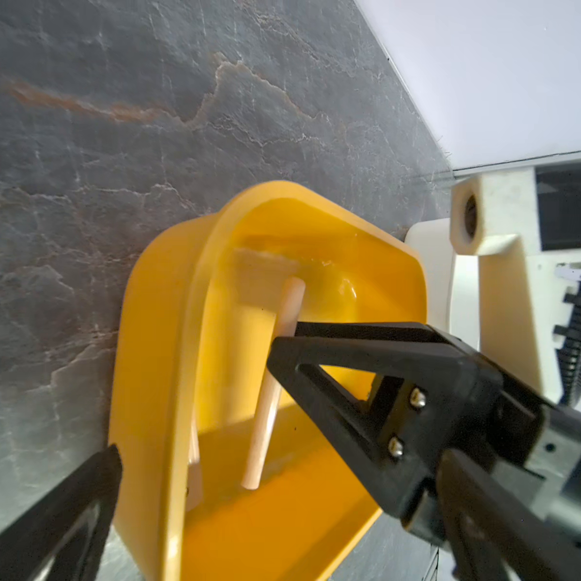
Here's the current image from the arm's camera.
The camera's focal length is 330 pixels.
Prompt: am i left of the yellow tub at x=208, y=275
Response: no

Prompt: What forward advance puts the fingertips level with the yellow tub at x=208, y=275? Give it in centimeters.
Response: approx. 2 cm

